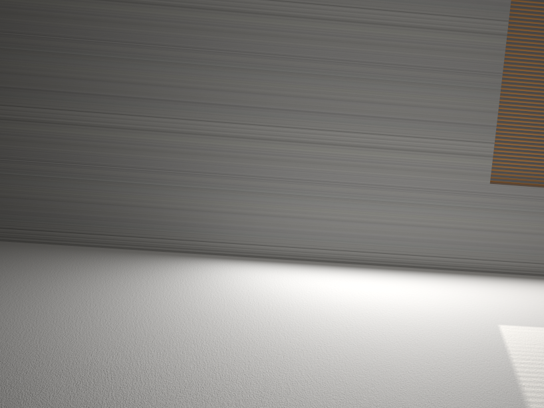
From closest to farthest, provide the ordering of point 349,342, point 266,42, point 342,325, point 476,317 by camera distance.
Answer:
point 349,342
point 342,325
point 476,317
point 266,42

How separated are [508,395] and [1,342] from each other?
2174mm

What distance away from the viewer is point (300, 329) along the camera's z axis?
302 cm

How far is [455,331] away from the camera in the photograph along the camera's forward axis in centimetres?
313

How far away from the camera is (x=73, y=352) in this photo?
2.59 metres

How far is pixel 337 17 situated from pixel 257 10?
0.56 metres

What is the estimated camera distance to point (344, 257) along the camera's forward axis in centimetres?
432

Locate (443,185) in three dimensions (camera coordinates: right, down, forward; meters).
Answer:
(1.25, -0.14, 4.24)

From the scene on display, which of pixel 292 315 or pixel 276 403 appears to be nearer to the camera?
pixel 276 403

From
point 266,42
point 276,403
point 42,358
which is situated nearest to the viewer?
point 276,403

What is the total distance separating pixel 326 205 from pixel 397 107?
0.87 m

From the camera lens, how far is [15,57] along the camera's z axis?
4051 millimetres

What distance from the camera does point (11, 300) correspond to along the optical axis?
3144mm

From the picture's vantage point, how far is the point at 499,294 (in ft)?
12.6

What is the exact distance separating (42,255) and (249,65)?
1894 millimetres

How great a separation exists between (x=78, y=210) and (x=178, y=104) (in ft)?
3.40

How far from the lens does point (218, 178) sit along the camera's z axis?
4209 millimetres

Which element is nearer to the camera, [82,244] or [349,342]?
[349,342]

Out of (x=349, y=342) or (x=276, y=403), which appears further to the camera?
(x=349, y=342)

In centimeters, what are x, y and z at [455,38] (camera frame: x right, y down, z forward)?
(130, -117, 406)

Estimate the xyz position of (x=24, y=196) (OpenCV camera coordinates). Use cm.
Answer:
(-174, -6, 422)

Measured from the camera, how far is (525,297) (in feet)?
12.5

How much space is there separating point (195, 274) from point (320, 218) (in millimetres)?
1014
